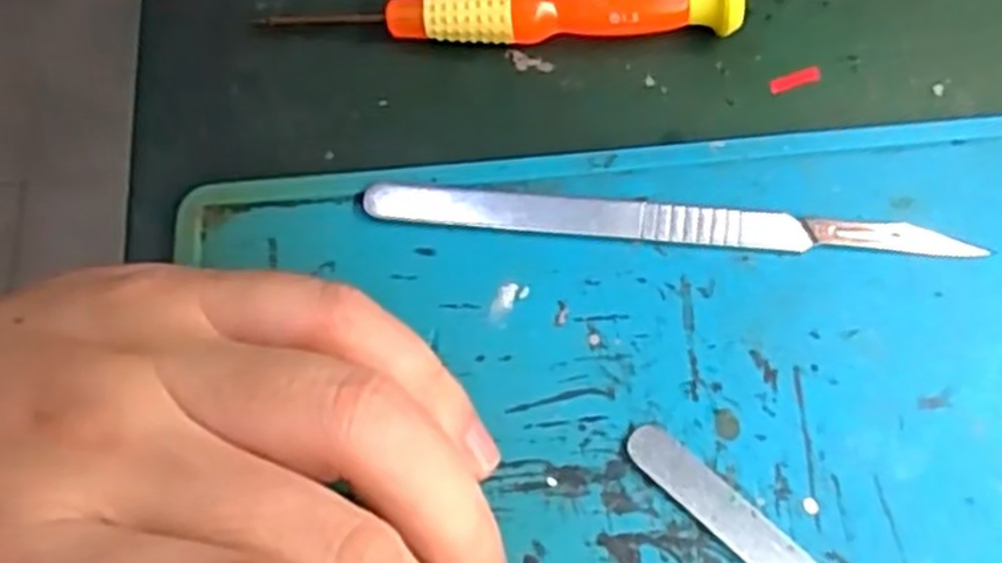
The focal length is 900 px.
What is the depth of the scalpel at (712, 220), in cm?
19.9
